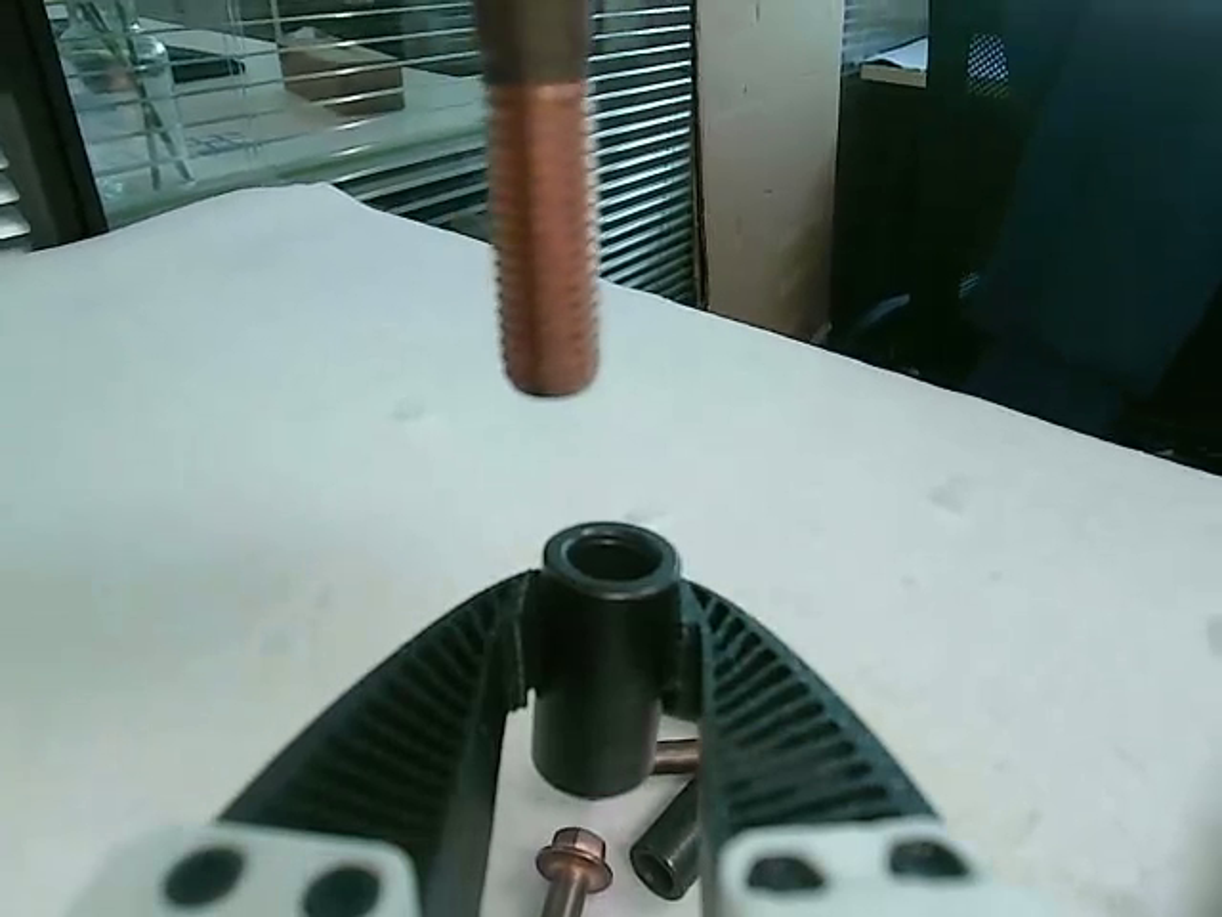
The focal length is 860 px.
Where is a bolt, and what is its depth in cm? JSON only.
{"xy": [569, 860], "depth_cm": 22.5}
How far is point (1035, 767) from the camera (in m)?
0.270
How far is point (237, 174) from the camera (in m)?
0.917
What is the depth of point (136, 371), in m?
0.469
